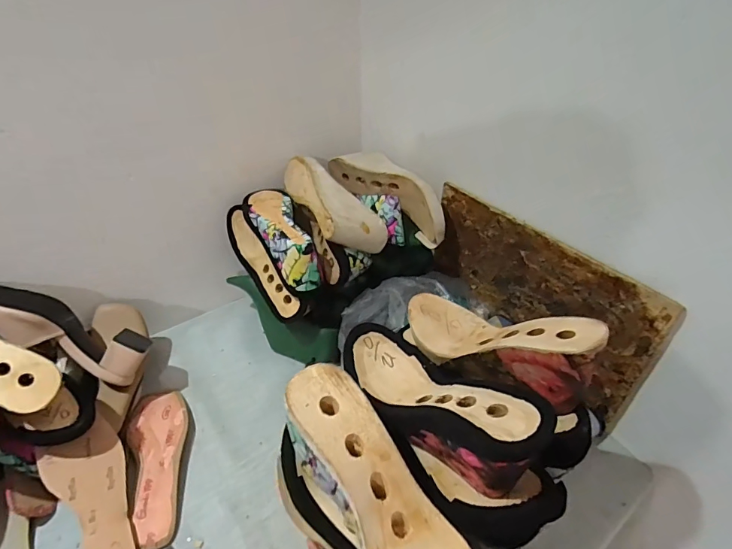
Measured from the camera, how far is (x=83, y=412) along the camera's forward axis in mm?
541

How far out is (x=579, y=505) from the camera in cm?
55.0

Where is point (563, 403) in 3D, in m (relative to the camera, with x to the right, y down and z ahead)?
(0.179, 0.117, 0.397)

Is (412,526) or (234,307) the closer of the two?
(412,526)

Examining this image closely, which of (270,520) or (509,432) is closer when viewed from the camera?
(509,432)

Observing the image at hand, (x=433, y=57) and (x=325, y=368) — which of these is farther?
(x=433, y=57)

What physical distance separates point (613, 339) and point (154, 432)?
636 mm

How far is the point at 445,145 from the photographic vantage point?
69.9cm

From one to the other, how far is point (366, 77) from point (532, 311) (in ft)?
1.60

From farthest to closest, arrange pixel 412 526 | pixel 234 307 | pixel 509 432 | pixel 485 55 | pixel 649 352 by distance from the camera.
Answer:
pixel 234 307, pixel 485 55, pixel 649 352, pixel 412 526, pixel 509 432

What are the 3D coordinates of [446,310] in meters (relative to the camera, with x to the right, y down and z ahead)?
(0.098, 0.043, 0.531)

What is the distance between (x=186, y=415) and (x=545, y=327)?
0.53 meters

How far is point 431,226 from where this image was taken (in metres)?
0.70

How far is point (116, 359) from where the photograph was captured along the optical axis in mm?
619

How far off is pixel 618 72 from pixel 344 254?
406mm

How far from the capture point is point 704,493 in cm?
60.4

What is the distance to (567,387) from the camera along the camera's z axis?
374 mm

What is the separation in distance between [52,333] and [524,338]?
59.4 cm

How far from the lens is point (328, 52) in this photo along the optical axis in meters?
0.78

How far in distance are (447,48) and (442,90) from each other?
0.06 meters

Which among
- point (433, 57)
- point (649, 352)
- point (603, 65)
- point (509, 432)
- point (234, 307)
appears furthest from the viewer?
point (234, 307)

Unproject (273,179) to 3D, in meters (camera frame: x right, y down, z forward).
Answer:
(-0.177, -0.182, 0.840)

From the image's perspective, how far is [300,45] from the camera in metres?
0.77
